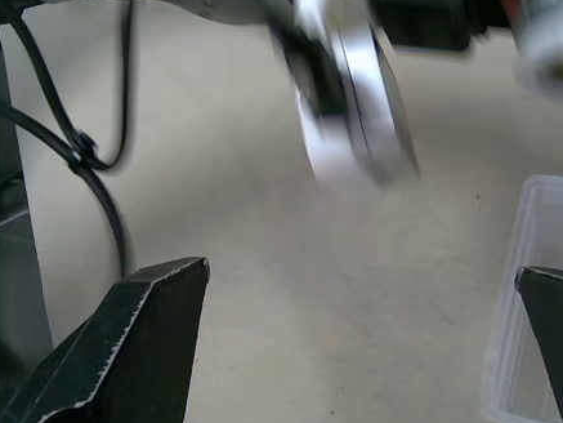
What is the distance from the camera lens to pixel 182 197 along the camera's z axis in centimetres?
33.8

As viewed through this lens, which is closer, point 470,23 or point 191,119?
point 470,23

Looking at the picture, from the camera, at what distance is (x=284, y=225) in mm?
306

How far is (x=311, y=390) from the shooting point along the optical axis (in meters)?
0.24

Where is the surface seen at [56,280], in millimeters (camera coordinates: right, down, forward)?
(-142, 44, 330)

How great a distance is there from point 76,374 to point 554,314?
3.07 inches

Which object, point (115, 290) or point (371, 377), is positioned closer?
point (115, 290)

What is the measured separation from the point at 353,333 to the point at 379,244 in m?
0.05

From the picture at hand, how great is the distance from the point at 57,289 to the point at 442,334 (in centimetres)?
23.4

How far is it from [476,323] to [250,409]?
11.8cm

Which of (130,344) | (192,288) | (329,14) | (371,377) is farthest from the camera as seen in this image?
(371,377)

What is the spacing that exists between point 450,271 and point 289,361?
95 mm

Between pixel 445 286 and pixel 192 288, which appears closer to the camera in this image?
pixel 192 288

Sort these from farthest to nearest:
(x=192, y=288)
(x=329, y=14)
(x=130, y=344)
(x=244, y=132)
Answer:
(x=244, y=132)
(x=329, y=14)
(x=192, y=288)
(x=130, y=344)

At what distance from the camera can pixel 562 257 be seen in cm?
24.3

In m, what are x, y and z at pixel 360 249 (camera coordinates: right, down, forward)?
(0.044, 0.021, 0.282)

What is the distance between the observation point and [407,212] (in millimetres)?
286

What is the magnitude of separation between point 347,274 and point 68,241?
188 mm

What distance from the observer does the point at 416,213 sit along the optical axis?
0.28 metres

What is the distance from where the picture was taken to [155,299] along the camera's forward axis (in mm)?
78

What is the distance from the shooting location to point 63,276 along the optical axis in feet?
1.08

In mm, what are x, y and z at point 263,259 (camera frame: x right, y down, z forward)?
(-10, 28, 296)

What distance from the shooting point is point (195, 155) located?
14.04 inches
